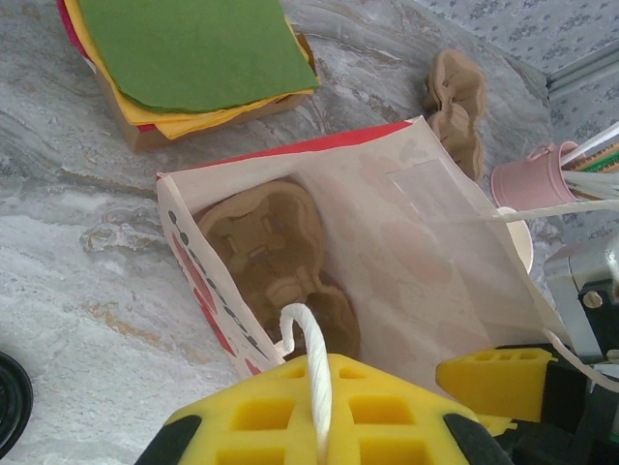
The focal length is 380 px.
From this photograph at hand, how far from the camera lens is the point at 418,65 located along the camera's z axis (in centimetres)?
60.2

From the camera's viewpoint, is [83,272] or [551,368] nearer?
[551,368]

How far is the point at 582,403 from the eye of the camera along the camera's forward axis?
6.72 inches

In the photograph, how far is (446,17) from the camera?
67.2 centimetres

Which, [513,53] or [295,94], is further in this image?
[513,53]

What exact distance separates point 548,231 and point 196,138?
25.95 inches

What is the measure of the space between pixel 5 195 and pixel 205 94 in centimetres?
18.5

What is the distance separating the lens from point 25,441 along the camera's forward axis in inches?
11.46

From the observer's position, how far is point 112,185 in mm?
351

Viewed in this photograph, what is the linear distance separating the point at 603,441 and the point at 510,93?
0.739m

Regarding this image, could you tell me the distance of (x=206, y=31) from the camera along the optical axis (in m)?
0.362

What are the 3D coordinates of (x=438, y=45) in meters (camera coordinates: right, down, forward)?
(0.211, -0.318, 0.638)

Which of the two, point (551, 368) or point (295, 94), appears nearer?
point (551, 368)

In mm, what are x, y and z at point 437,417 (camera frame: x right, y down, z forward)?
(20, 30, 61)

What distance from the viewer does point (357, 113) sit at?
0.519 m

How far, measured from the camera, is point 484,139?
65.7 centimetres

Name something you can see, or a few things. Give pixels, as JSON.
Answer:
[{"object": "cord", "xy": [311, 350]}]

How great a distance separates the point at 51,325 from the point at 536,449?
34.5cm
